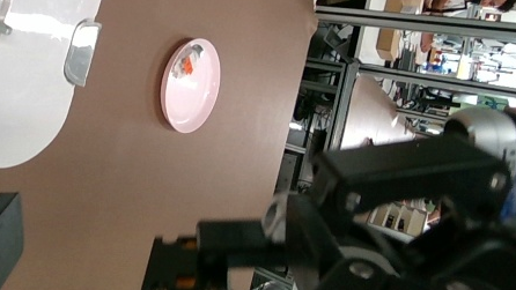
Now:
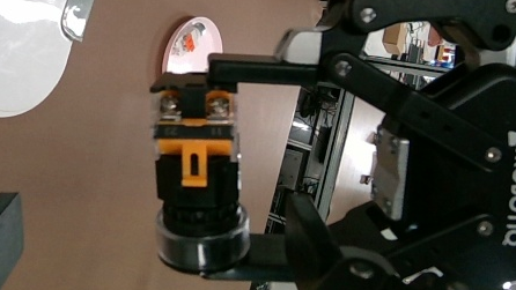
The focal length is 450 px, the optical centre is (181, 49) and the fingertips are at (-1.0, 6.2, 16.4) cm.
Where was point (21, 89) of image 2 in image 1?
[24, 139]
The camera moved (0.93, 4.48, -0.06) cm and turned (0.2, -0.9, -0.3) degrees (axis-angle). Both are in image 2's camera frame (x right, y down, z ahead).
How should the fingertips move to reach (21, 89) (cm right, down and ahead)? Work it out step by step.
Same point in image 1: (24, 139)
Lens distortion: small
Without the rotation = (24, 139) rotated by (-0.2, 0.9, 0.3) degrees = (31, 139)
Disparity in y = 139 - 89 = 50 px
Pixels from centre = 139 - 49 = 90 px
Depth = (focal length × move down - pixels from centre × move ahead) / disparity = (450 × 4.48 - 90 × (-0.06)) / 50 = (2016 - (-5.4)) / 50 = 2021.4 / 50 = 40.4 cm
Right of the camera = (x - centre x) × depth / focal length = (21 - 181) × 40.4 / 450 = -14.4 cm
Down from the camera = (y - centre y) × depth / focal length = (89 - 49) × 40.4 / 450 = 3.6 cm
Offset = (right, down, depth) - fingertips = (-14.4, 3.6, 40.4) - (-1.0, 6.2, 16.4) = (-13.4, -2.6, 24.0) cm
Would closing now pinch that exact spot? no
